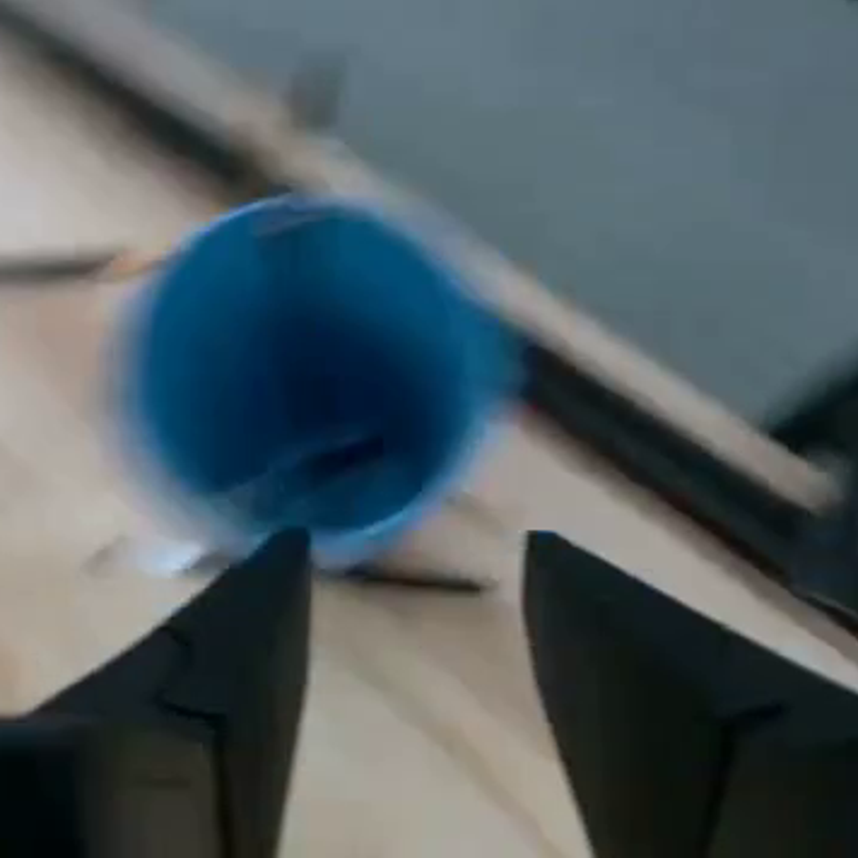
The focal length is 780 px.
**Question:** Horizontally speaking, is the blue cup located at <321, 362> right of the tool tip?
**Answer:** no

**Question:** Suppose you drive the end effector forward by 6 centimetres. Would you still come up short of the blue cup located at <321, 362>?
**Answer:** yes

